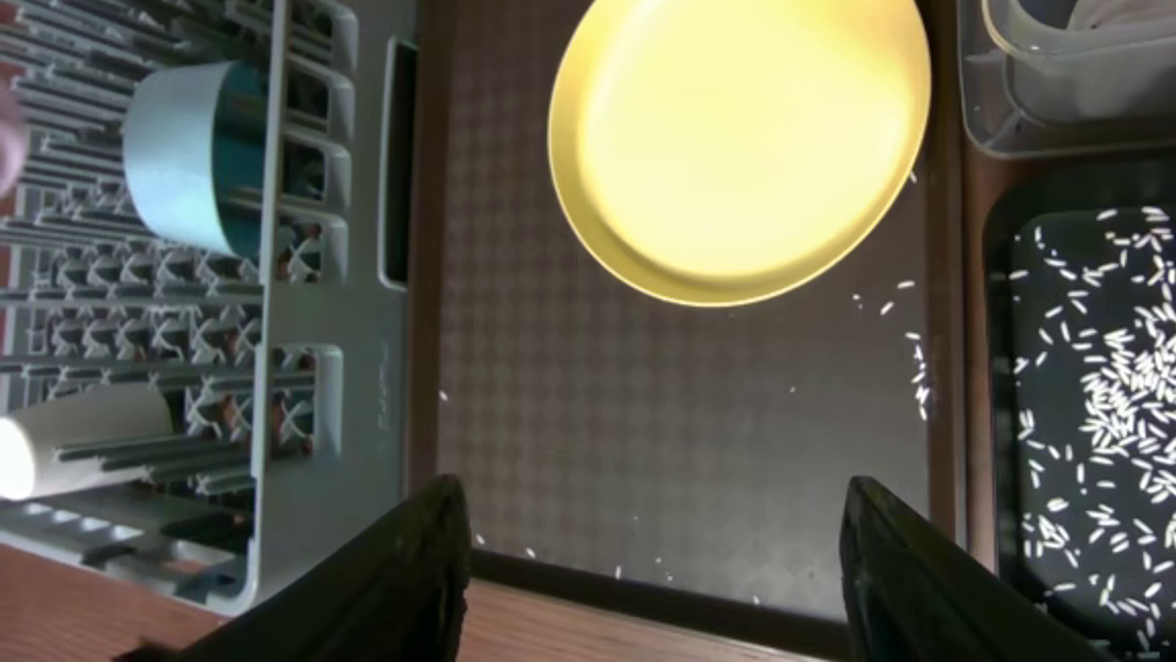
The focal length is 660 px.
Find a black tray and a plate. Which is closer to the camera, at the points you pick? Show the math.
Black tray: at (1054, 205), depth: about 26.1 cm
Plate: at (742, 103), depth: about 32.3 cm
Comparison: 26.1 < 32.3
Answer: black tray
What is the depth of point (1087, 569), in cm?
24.9
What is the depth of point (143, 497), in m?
0.478
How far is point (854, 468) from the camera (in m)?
0.289
